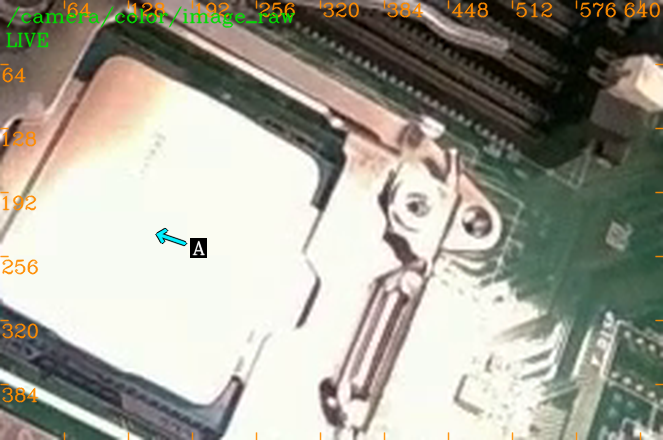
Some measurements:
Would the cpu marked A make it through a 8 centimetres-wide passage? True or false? true
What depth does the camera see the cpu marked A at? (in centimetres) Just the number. 15.5
